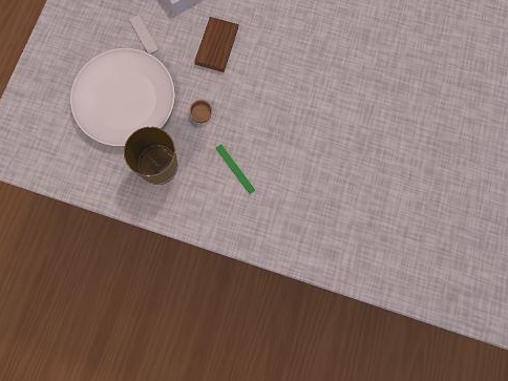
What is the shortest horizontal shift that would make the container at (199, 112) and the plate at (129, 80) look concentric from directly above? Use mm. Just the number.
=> 109
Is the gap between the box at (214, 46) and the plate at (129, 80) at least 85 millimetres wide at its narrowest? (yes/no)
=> no
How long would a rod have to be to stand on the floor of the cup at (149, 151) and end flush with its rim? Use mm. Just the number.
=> 81
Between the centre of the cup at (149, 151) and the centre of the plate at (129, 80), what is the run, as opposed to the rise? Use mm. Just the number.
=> 108
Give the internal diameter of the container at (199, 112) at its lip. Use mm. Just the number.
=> 28
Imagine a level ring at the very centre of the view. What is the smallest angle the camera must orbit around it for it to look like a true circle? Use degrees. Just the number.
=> 10
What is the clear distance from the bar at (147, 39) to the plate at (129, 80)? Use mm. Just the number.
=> 12
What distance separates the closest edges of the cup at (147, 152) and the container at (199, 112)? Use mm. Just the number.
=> 52
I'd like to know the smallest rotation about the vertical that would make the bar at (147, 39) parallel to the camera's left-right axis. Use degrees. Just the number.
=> 60
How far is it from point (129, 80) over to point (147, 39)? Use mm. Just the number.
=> 67
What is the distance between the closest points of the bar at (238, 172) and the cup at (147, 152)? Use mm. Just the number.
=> 55
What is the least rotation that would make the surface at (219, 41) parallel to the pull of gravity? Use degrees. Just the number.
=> 90
